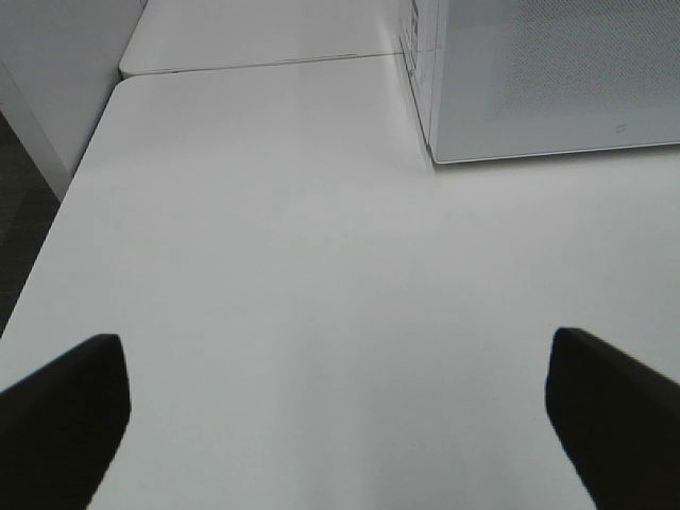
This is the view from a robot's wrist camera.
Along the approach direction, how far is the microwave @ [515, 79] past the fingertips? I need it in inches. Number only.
13.7
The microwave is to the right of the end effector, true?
Yes
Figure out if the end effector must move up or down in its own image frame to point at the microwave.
up
